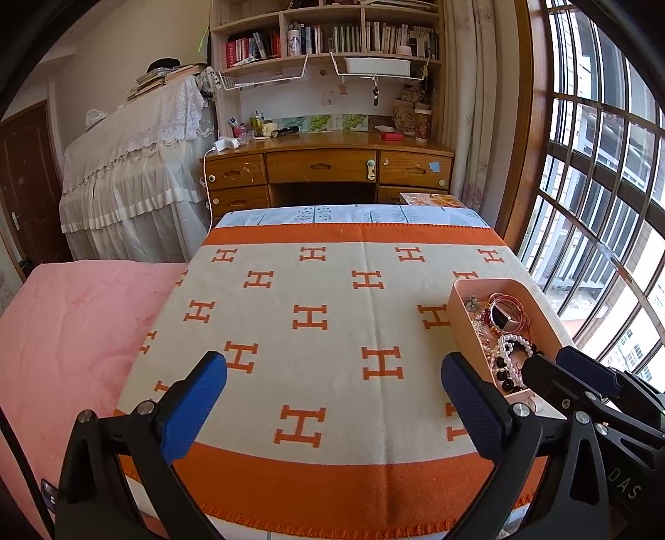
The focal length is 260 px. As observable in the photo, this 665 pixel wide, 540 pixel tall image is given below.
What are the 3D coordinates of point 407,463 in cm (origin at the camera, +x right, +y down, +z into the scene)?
(7.2, 17.2, 19.0)

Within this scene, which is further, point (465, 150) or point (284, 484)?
point (465, 150)

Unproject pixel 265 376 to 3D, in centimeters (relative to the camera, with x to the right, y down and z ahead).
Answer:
(-7.5, 10.9, 27.3)

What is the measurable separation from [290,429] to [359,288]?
0.738ft

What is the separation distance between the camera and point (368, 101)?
122.9 centimetres

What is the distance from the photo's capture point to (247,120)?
130.8cm

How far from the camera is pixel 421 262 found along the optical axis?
1.390 ft

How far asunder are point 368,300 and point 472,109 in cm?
99.0

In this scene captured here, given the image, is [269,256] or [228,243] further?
[228,243]

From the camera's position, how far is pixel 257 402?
0.811 ft

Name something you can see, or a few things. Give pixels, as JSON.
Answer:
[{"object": "lace-draped piano", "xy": [137, 174]}]

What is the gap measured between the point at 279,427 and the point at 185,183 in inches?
50.65

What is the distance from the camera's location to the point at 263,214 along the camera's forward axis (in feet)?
1.967

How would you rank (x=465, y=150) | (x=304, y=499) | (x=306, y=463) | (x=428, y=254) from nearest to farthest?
(x=304, y=499), (x=306, y=463), (x=428, y=254), (x=465, y=150)

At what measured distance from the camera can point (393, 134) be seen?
1034mm

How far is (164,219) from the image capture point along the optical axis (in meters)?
1.128

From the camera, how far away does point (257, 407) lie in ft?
0.797

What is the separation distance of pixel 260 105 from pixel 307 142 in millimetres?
593
